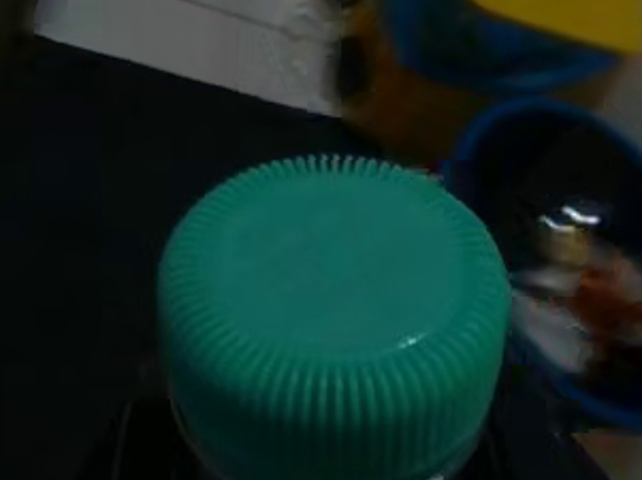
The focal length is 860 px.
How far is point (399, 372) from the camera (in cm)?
6.4
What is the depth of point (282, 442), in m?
0.067
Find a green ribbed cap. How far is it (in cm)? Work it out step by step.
Position in the image: (335, 291)
Edges: (163, 336), (504, 336)
Span in the image = 504 - 163 = 341 px
True span ~ 2.8 cm
Distance = focal length * true span / span in the image = 860 * 2.8 / 341 = 7.1 cm
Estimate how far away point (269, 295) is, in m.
0.068
